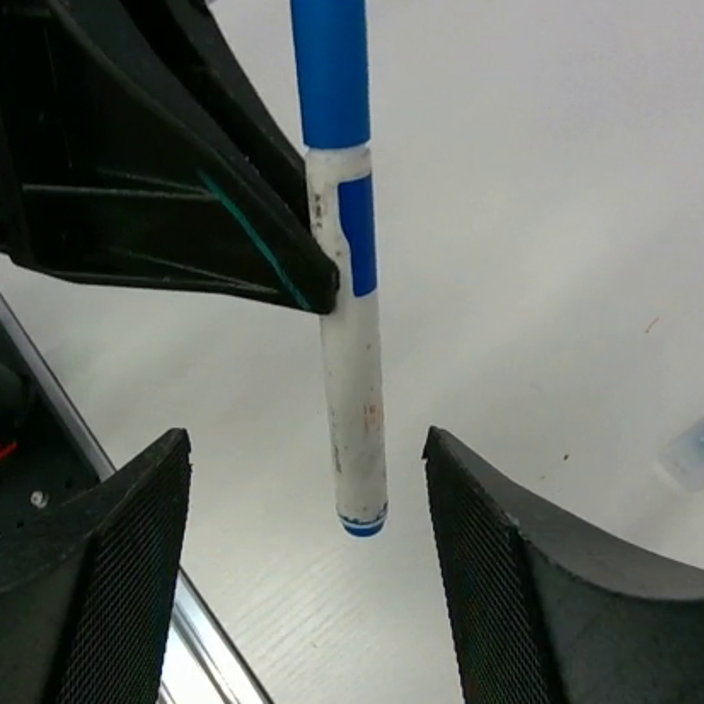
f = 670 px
what's the forward distance to the dark blue pen cap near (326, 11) from the fingertips along the gripper's axis
Tell me briefly.
Answer: 5.0 cm forward.
